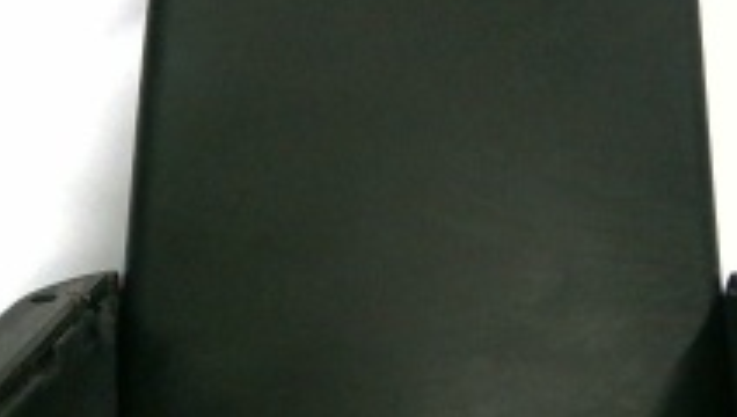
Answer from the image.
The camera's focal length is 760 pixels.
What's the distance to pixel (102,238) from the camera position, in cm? I'd estimate 15.3 centimeters.
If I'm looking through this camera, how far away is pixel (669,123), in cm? Somewhere near 11.4 centimeters.
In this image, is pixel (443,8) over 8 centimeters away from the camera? Yes.
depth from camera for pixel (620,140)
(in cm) I'd estimate 11.3 centimeters.
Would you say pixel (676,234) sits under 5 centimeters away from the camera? No.
